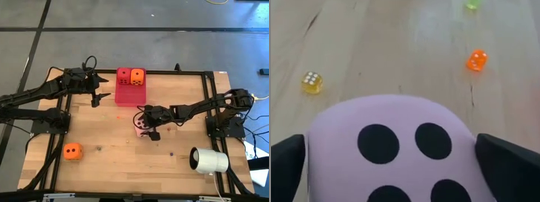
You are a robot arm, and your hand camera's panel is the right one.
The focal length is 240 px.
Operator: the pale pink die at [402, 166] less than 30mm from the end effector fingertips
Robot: Yep.
